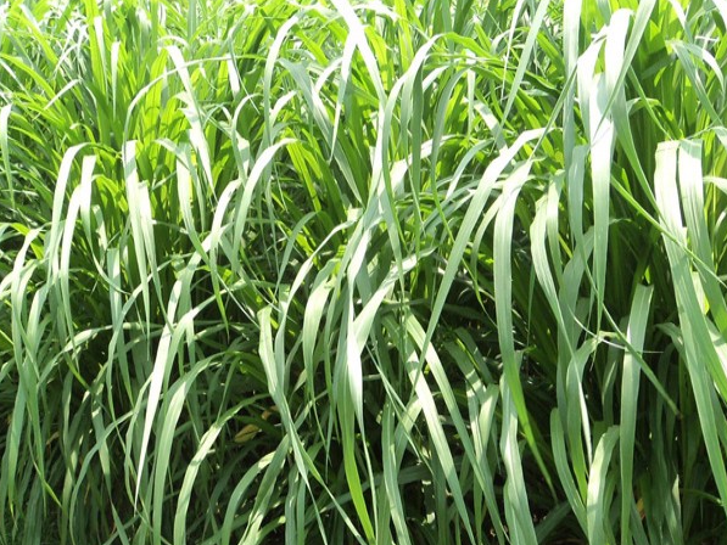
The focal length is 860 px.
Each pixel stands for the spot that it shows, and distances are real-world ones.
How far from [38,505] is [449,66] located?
1.05 m

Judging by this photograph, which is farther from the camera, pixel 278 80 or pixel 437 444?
pixel 278 80

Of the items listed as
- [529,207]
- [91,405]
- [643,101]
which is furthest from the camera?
[91,405]

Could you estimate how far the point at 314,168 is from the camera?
144 cm

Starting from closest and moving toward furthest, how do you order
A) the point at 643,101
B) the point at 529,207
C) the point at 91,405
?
the point at 643,101 < the point at 529,207 < the point at 91,405

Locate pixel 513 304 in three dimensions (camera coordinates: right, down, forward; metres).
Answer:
(0.23, 0.05, 1.36)

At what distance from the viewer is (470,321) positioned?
57.5 inches

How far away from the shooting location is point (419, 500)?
141 cm

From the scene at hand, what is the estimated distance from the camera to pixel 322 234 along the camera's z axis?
147 centimetres

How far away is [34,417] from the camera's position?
1.31m

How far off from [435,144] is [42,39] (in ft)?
3.40

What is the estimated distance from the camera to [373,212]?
112 centimetres

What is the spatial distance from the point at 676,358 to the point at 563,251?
217 mm

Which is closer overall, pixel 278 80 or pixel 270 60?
pixel 270 60

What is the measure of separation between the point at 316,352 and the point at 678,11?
0.70m

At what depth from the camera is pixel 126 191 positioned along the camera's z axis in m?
1.45

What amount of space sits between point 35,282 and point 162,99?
42 cm

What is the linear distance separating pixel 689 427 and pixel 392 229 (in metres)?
0.51

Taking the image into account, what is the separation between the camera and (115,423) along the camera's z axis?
1311 millimetres

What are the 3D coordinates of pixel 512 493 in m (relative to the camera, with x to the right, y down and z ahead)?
(0.17, 0.26, 1.03)

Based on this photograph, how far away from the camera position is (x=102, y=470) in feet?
4.74

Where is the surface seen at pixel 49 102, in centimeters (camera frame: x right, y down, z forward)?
(-57, -31, 153)

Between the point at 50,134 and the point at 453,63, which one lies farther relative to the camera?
the point at 50,134
